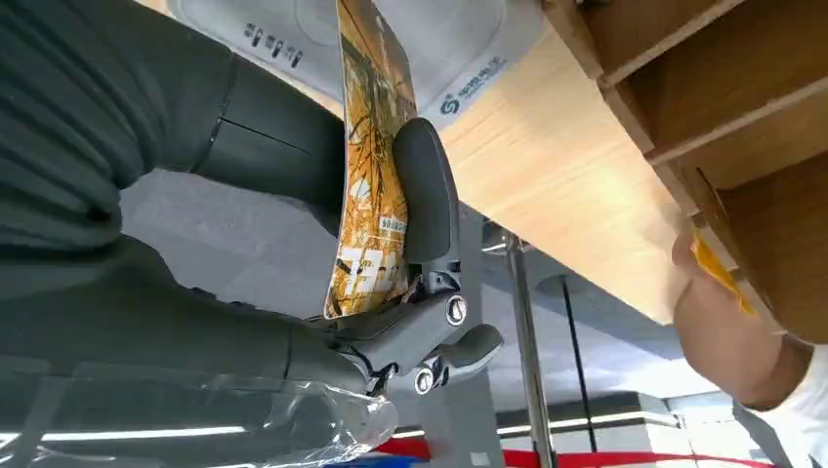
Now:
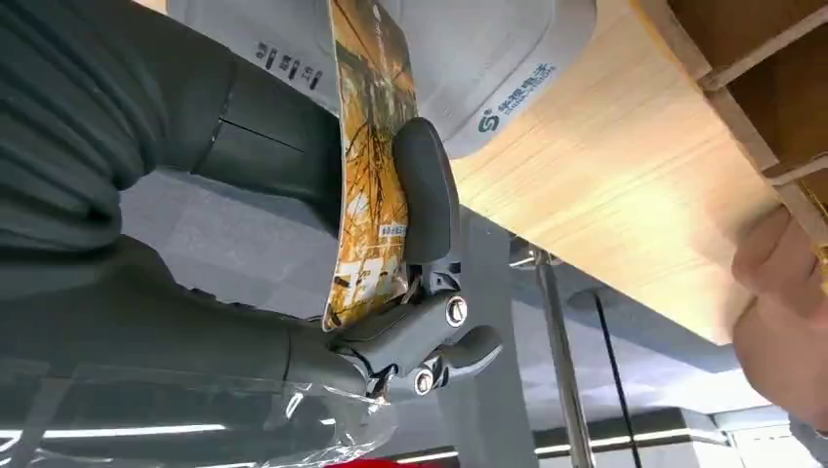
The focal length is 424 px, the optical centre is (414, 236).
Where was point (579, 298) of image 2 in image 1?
[547, 285]
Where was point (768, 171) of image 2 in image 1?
[648, 154]
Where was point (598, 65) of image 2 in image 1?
[549, 60]
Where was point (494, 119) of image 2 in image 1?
[455, 103]
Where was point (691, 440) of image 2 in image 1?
[645, 422]
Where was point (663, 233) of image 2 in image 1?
[609, 216]
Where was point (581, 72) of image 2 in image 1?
[535, 65]
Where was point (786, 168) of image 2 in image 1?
[660, 151]
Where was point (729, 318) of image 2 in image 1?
[671, 300]
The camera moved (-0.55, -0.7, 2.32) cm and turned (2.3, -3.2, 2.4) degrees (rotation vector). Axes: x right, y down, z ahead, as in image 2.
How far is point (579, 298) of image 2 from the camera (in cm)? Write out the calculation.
In image 1: (547, 285)
Lens distortion: small
Without the rotation = (547, 285) rotated by (-2.3, 3.2, -2.4) degrees = (577, 297)
Disparity in x = 577 - 579 = -2 px, too small to triangulate
Estimated depth ≈ 219.5 cm
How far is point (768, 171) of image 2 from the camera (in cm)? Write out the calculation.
In image 1: (648, 154)
Lens distortion: small
Without the rotation = (648, 154) rotated by (-2.3, 3.2, -2.4) degrees = (675, 159)
Disparity in x = 675 - 768 = -93 px
Pixels from centre = 675 - 414 = 261 px
Depth = (focal length * move right - pixels from centre * move ahead) / disparity = (424 * (-0.55) - 261 * 2.32) / (-93) = (-233.2 - 605.52) / (-93) = -838.72 / (-93) = 9.0 cm
